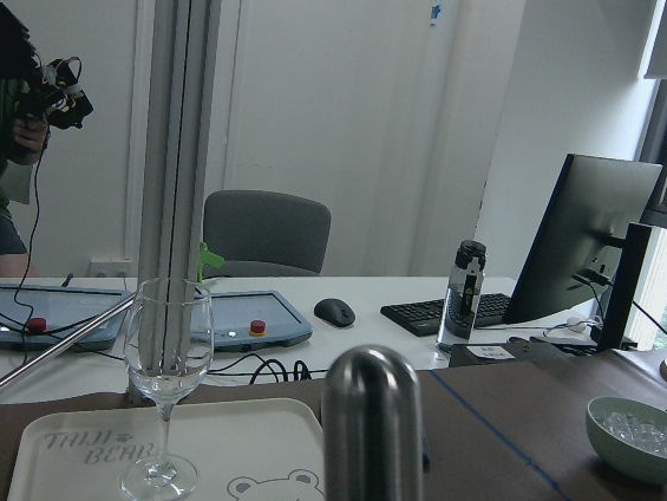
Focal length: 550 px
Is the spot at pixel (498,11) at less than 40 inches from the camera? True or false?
False.
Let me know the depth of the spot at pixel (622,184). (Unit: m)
Approx. 1.105 metres.
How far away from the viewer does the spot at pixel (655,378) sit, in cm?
Approx. 94.5 centimetres.
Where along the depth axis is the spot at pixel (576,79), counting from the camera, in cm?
Approx. 241.5 centimetres.
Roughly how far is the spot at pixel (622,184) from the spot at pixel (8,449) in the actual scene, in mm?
Approx. 1114 millimetres.
